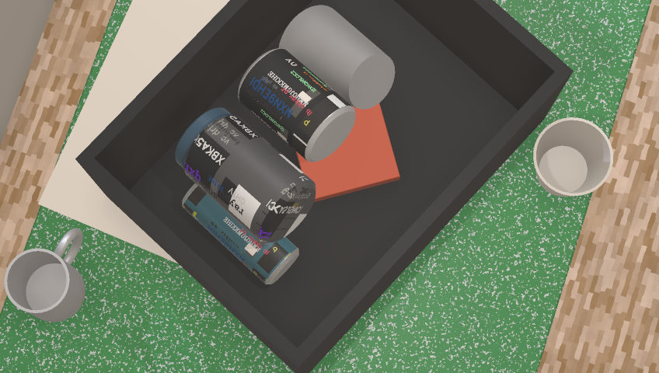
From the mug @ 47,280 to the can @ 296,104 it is 0.4m.
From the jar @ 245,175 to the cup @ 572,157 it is 0.4m.
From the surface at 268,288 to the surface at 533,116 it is 0.4m.
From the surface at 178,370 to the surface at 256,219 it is 0.2m.
